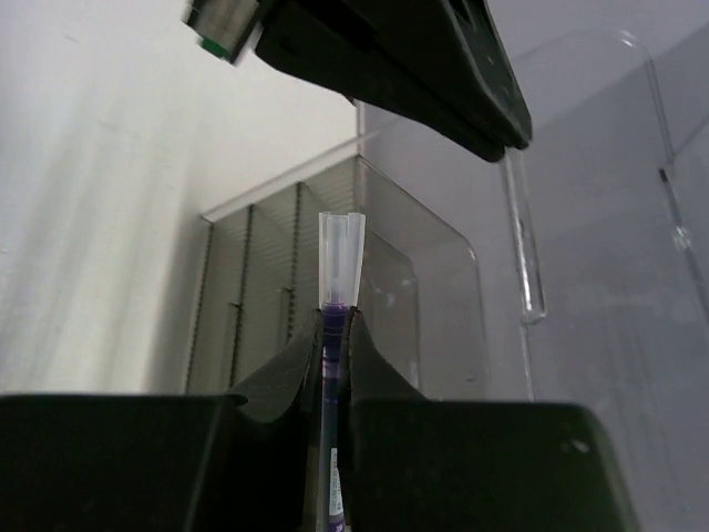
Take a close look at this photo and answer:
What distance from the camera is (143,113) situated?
344 millimetres

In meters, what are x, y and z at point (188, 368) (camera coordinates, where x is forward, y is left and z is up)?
(0.320, 0.123, -0.071)

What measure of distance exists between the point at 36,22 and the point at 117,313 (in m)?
0.204

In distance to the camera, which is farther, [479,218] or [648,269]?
[479,218]

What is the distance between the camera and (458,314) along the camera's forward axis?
0.411m

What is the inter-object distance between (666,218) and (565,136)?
0.133 metres

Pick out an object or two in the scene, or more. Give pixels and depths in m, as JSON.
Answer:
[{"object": "dark purple pen", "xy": [339, 249], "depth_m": 0.143}]

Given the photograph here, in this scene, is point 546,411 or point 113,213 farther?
point 113,213

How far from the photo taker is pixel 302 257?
0.951 feet

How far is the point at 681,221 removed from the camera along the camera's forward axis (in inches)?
14.12

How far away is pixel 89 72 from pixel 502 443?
0.384 m

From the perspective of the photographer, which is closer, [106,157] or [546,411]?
[546,411]

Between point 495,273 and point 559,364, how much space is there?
0.360ft

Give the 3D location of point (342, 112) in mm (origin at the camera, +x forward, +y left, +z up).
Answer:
(610, 17, 226)

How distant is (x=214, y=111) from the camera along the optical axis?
40.8 cm

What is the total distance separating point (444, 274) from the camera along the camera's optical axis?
0.421 m

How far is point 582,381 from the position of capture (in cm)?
36.4

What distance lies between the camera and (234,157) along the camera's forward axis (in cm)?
41.4
